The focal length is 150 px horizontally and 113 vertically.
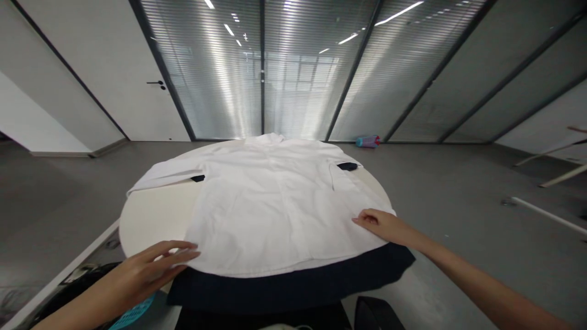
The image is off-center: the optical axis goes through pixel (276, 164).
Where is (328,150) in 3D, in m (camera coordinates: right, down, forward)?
(0.235, -0.086, 0.656)

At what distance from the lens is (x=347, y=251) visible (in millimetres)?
281

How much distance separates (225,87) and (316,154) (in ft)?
11.778

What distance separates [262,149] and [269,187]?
26.0 cm

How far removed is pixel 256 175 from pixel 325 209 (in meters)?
0.243

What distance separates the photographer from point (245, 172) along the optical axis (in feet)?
1.584

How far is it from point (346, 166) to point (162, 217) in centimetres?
61.3

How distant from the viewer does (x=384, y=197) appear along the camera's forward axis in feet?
1.462

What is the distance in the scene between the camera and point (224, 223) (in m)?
0.334

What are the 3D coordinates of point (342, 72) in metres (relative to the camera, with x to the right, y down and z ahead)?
(0.817, -1.509, 1.790)

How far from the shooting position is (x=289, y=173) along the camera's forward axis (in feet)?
1.626

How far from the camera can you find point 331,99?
2038 mm

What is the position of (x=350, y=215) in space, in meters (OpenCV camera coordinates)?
(0.183, 0.166, 0.358)

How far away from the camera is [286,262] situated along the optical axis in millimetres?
266

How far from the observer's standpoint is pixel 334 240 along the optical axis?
29.8 cm

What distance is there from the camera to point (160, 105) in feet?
6.070

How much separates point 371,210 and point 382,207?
8.8 centimetres
